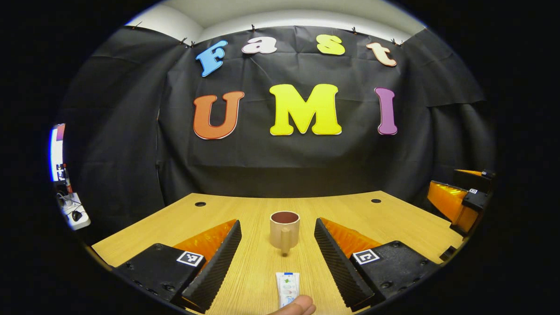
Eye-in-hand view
**Are the camera and the spot at (352, 127) separated by more than 2 m?**
No.

**Does the spot at (251, 103) fall at a range of less than 0.5 m from the camera?**
No.

**Depth reading at the spot at (310, 192)? Report lengths in m. A rough figure will do.**
0.68

**Quick one: depth of the spot at (316, 95)? Report lengths in m. A rough figure will do.**
0.66

**Find the distance between the spot at (303, 157) and the camera. Report lengths in m. A rough figure will do.**
0.67

**Need depth of the spot at (211, 142) from the camera. Report lengths in m. A rough figure will do.**
0.67

**What's the depth to the spot at (150, 176)? Report lengths in m. A rough figure will do.**
0.58

